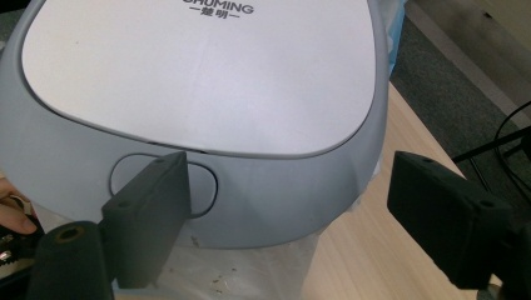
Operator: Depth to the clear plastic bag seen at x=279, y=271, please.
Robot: about 118 millimeters
